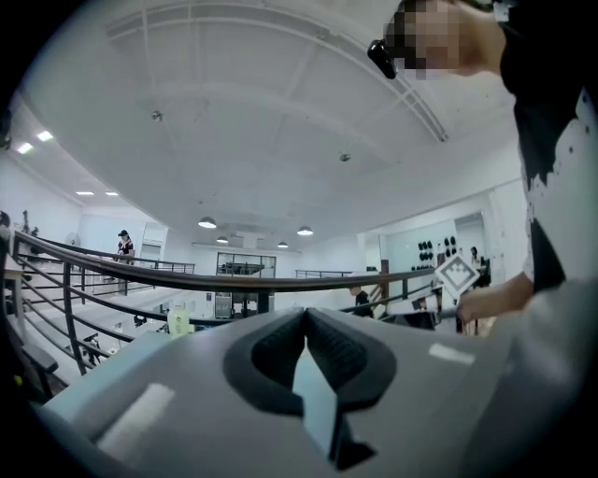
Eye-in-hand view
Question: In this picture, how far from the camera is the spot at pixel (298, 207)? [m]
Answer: Approximately 5.36 m.

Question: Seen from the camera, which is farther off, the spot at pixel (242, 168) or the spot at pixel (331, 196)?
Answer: The spot at pixel (331, 196).

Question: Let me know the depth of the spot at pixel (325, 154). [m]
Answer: Approximately 2.98 m.

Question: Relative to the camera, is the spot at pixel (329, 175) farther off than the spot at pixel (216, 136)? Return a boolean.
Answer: True

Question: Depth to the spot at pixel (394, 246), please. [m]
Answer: Approximately 4.84 m.

